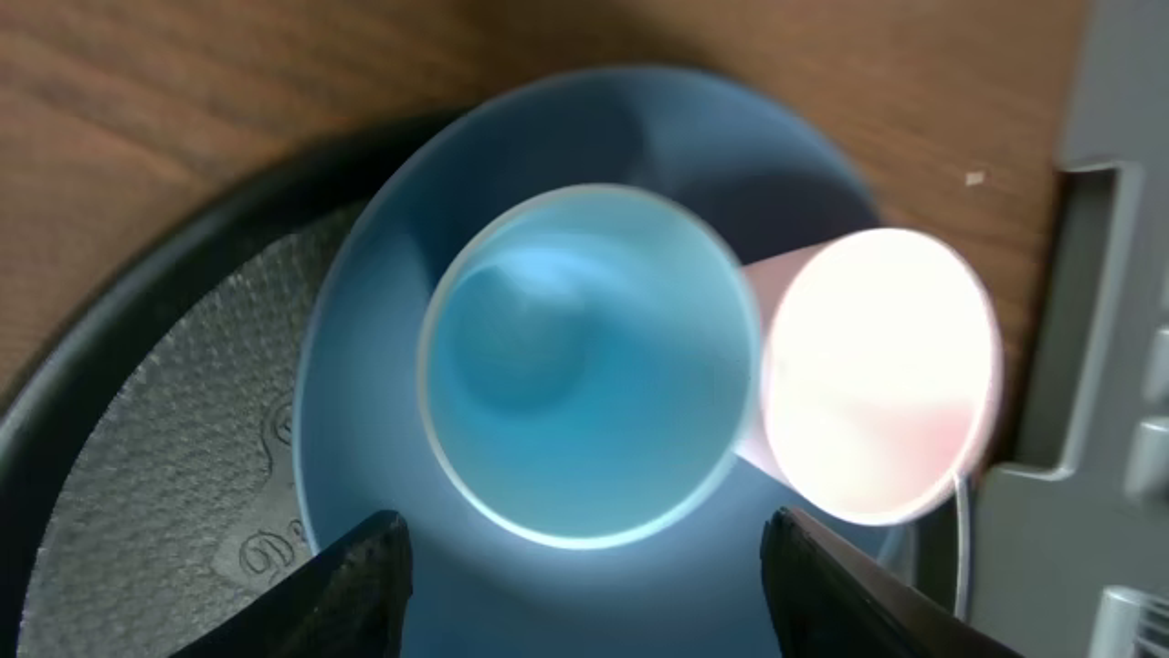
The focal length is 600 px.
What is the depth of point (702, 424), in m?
0.15
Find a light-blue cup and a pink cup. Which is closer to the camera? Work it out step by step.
Light-blue cup: at (589, 366), depth ~ 19.9 cm
Pink cup: at (884, 373), depth ~ 15.3 cm
Depths: 15.3 < 19.9
Closer to the camera: pink cup
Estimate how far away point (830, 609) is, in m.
0.07
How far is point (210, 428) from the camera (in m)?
0.18
